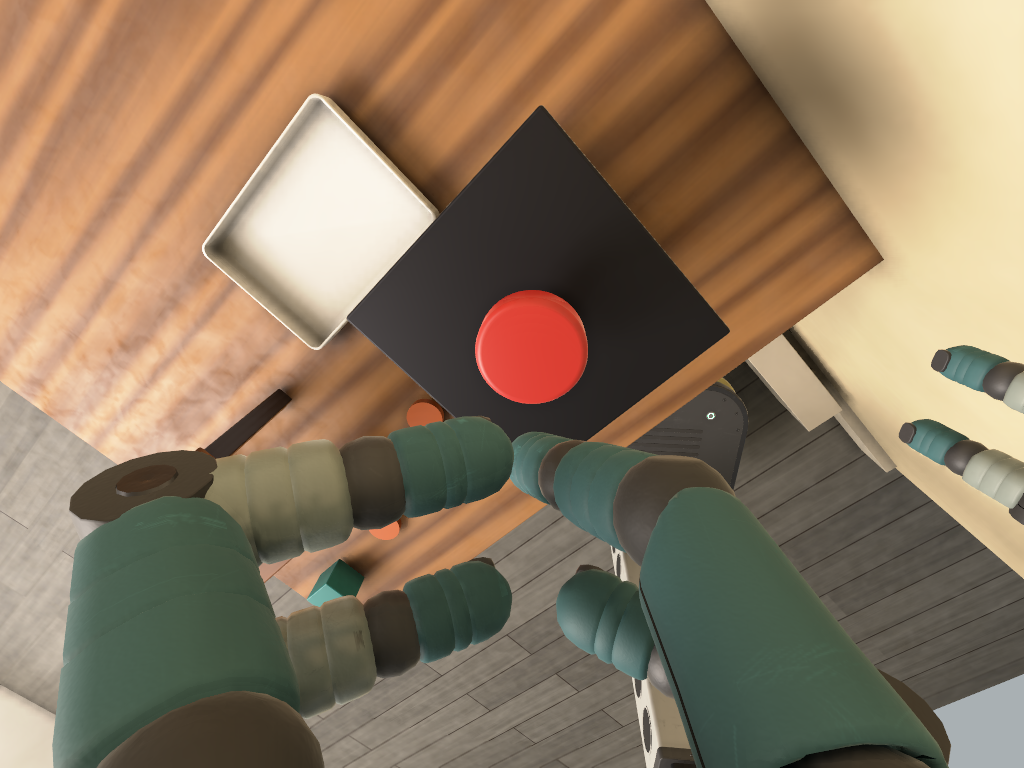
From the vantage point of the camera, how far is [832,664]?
0.044 metres

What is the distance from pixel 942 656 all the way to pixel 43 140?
2686 millimetres

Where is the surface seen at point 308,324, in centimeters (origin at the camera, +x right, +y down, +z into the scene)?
(-22.4, -6.5, 53.8)

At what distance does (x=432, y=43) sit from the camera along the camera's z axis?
1.401 ft

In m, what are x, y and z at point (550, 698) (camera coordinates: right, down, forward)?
(0.158, 1.291, 2.008)

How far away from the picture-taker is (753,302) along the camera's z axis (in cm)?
49.8

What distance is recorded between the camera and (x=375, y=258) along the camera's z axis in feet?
1.651

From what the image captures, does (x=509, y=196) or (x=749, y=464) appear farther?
(x=749, y=464)

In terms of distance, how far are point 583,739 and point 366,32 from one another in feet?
8.267

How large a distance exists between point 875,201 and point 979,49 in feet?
0.652

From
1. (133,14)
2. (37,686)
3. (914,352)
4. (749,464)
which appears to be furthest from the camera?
(37,686)

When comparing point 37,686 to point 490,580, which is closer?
point 490,580

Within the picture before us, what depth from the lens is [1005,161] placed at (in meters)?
0.262

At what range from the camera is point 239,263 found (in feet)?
1.691

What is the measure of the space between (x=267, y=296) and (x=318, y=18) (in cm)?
26.2

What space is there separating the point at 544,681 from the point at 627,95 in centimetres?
211.4

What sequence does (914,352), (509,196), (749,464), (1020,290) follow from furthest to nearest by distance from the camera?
(749,464), (914,352), (1020,290), (509,196)

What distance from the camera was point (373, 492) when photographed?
78 millimetres

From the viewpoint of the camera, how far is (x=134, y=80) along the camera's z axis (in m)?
0.455

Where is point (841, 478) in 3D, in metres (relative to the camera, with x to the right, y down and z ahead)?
(1.012, 0.290, 1.502)

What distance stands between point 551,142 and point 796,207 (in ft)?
1.082

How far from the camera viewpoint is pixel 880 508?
1.536 m

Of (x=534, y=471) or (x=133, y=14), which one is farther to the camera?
(x=133, y=14)
